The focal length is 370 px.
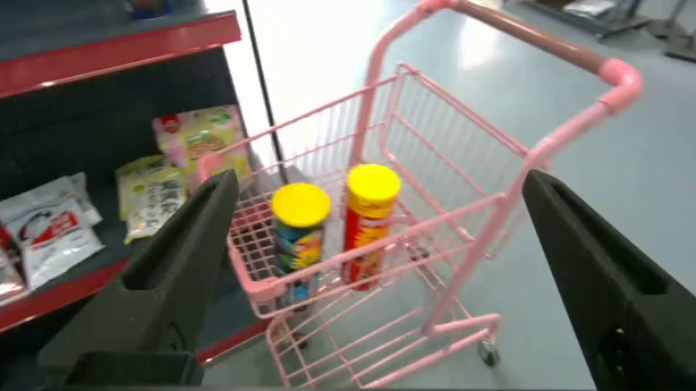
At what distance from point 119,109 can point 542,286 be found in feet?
4.141

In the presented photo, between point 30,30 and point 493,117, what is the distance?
1.770m

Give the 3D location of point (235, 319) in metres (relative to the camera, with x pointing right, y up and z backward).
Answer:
(-0.302, -0.332, -1.002)

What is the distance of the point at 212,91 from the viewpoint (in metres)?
0.887

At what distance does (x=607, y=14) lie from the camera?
2.390m

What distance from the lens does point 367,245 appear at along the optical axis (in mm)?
474

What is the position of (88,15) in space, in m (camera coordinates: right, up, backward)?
(-0.384, 0.268, -0.559)

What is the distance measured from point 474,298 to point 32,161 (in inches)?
46.62

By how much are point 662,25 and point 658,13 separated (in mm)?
351

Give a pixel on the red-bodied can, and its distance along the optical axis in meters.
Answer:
[371,223], 0.468 meters

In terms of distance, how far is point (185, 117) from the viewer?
0.740 metres

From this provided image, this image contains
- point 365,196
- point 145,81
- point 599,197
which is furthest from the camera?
point 599,197

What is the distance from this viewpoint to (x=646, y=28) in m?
2.317

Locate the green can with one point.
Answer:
(300,240)

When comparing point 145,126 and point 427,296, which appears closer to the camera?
point 145,126

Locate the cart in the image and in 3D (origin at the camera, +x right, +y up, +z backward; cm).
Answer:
[533, 36], at (26.1, 22.3, -52.8)

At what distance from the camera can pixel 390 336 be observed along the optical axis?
105.1 centimetres

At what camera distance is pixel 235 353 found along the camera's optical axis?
1047mm

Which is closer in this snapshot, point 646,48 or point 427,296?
point 427,296

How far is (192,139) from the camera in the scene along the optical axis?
74.5cm
